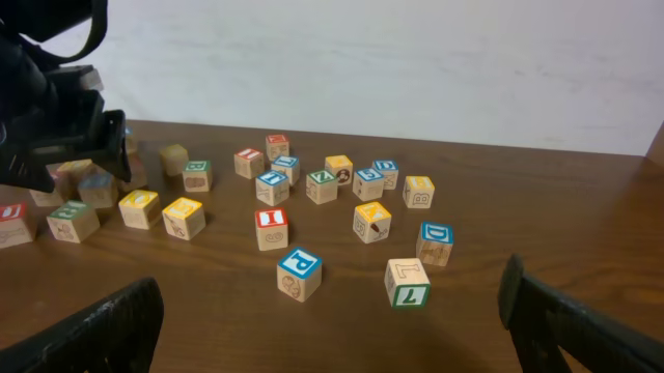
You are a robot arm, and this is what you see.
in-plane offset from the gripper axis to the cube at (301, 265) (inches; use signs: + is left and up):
[1.0, -4.5]
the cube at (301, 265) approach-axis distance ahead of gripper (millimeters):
164
